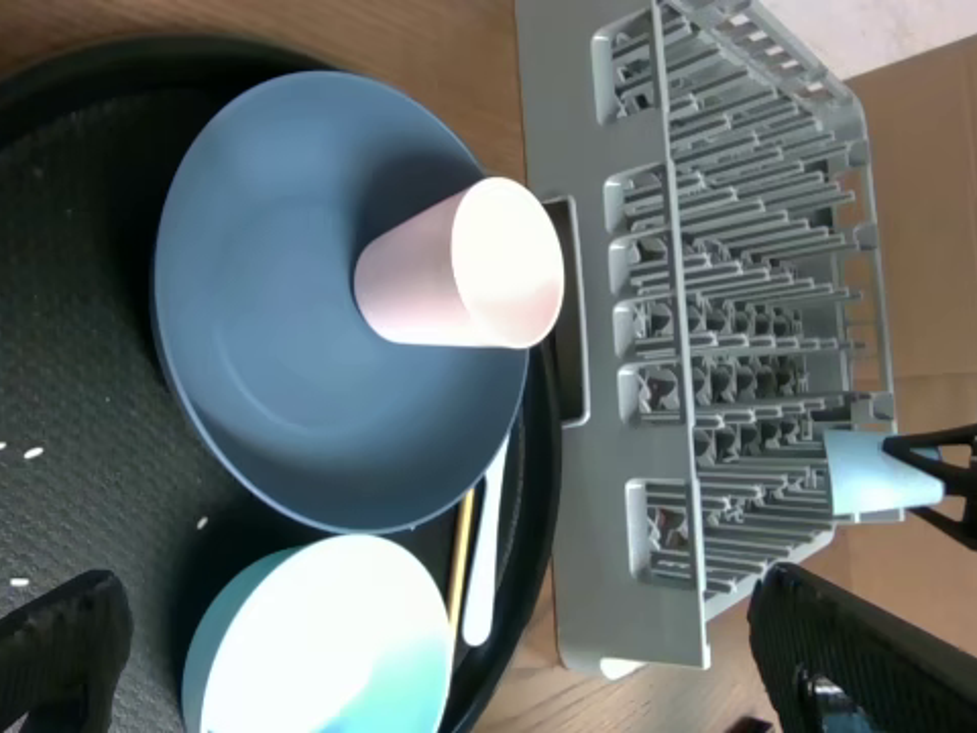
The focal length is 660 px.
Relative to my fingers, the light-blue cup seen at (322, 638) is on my left.
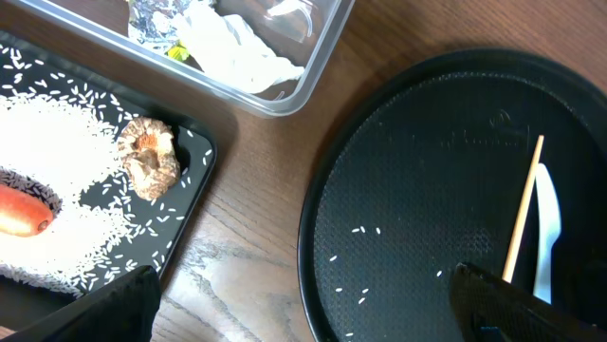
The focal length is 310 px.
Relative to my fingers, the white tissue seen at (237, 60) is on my left.
